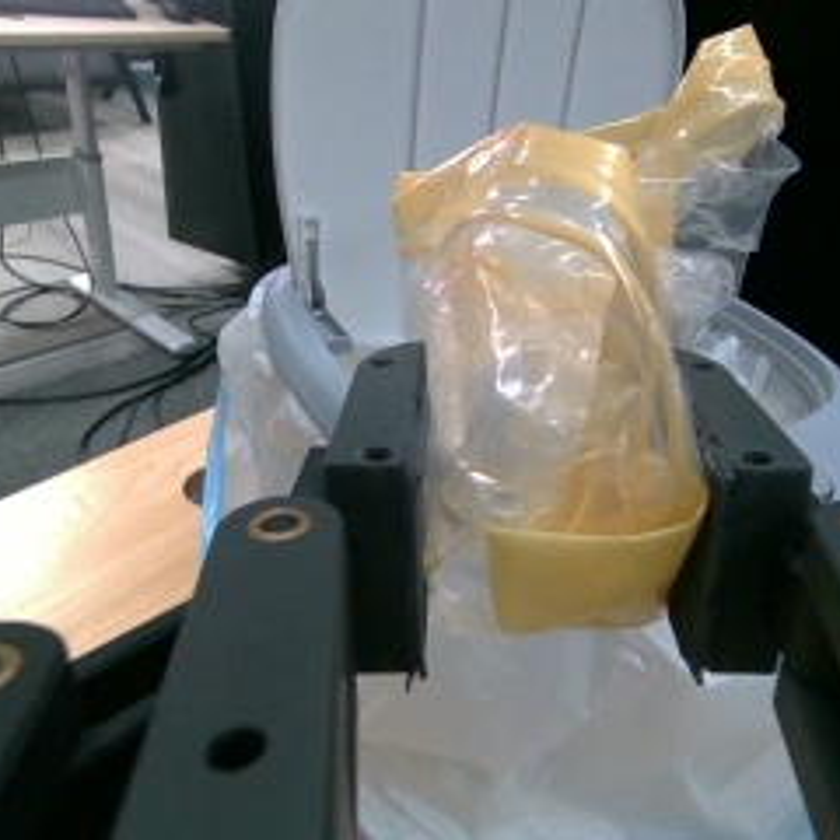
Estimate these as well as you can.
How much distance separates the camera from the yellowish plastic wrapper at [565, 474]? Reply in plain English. Along the camera's viewing axis, the yellowish plastic wrapper at [565, 474] is 9.0 centimetres out.
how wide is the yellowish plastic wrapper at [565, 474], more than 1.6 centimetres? yes
